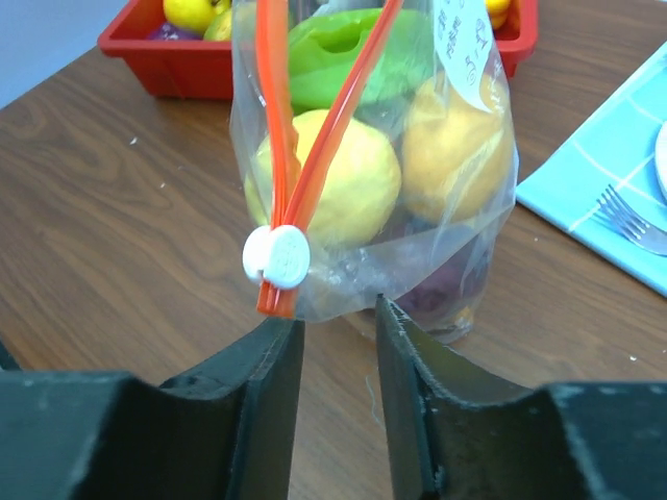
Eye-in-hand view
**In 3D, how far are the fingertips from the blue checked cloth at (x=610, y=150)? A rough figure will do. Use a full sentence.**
Distance from the claw tips to the blue checked cloth at (x=610, y=150) is estimated at 33 cm.

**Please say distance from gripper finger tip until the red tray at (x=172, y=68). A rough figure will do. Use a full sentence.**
The Euclidean distance from the gripper fingertips to the red tray at (x=172, y=68) is 40 cm.

